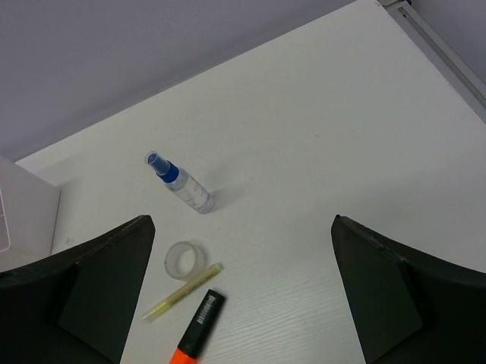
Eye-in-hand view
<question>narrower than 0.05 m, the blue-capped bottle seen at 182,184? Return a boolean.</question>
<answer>true</answer>
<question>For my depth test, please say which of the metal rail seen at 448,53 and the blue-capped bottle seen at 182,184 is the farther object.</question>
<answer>metal rail</answer>
